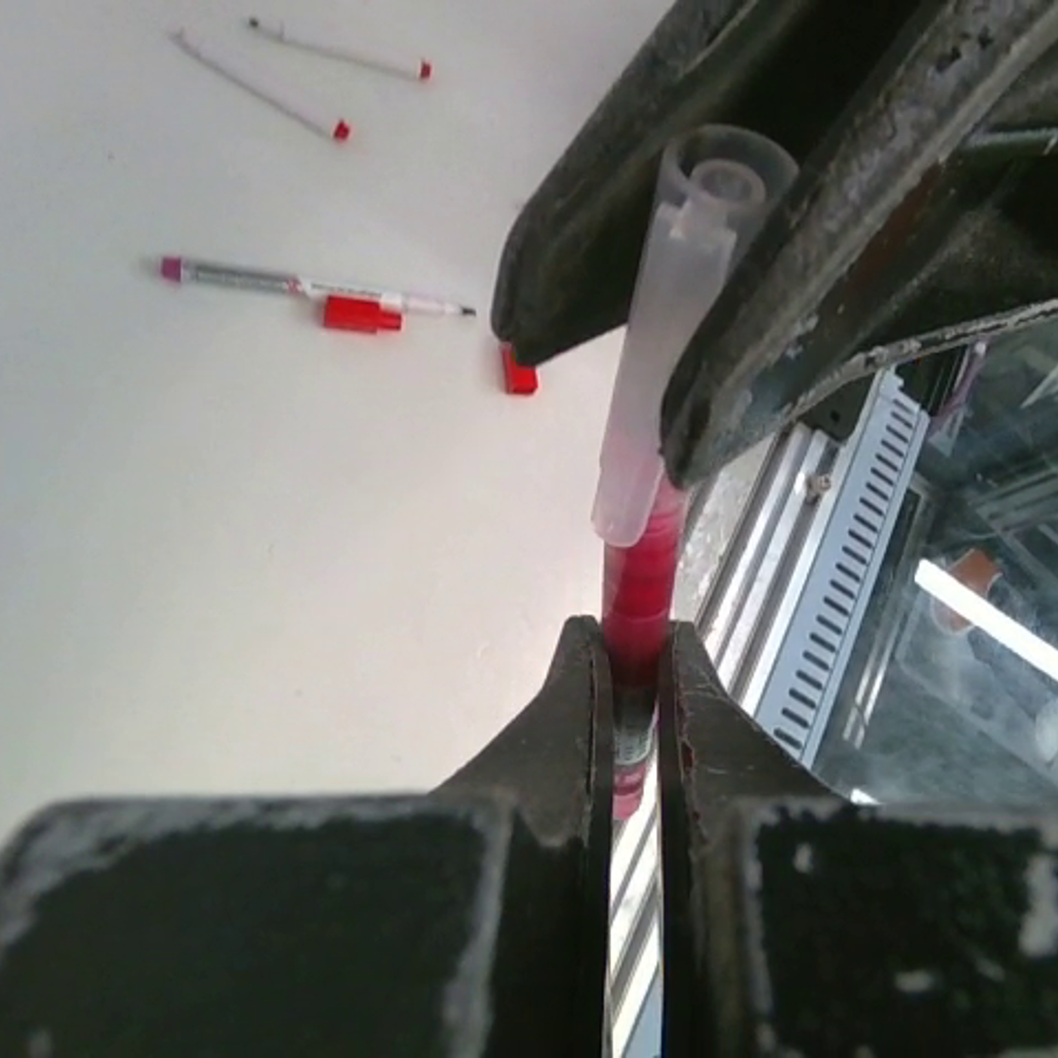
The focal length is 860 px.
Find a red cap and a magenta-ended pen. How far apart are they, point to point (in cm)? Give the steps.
Red cap: at (347, 314), depth ≈ 38.7 cm
Magenta-ended pen: at (181, 270), depth ≈ 36.4 cm
Offset in the image plane ≈ 6.5 cm
Depth offset = 38.7 − 36.4 = 2.3 cm
Total distance = √(offset in the image plane² + depth offset²) = √(6.5² + 2.3²) = 6.9 cm
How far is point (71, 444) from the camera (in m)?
0.334
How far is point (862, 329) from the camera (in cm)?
8.9
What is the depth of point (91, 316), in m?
0.349
